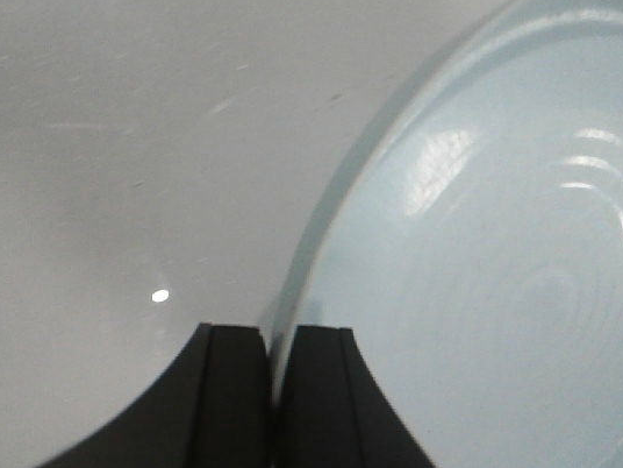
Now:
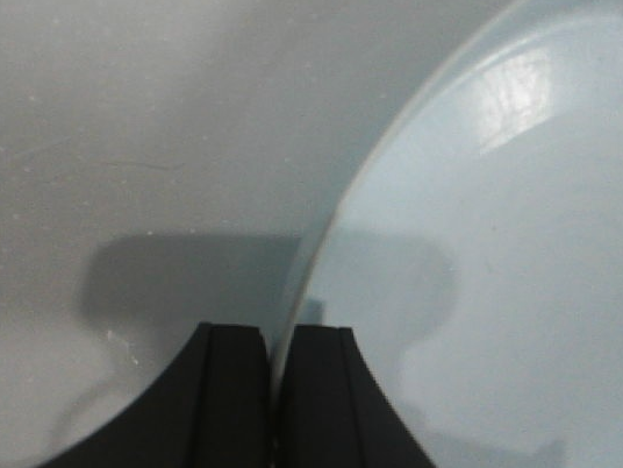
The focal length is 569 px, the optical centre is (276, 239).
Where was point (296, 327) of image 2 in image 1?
on the gripper
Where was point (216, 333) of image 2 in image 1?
on the gripper
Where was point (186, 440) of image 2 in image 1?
on the gripper
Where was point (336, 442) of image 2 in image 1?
on the gripper
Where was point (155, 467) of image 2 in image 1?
on the gripper
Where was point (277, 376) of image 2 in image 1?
on the gripper
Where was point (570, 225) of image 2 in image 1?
out of view
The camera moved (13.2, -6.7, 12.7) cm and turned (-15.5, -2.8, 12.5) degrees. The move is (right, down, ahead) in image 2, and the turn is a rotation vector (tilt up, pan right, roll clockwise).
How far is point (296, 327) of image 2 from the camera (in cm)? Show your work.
In image 1: it moves with the camera, so can't triangulate
Depth: about 11.5 cm
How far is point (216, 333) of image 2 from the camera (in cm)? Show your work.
In image 1: it moves with the camera, so can't triangulate
Depth: about 10.9 cm
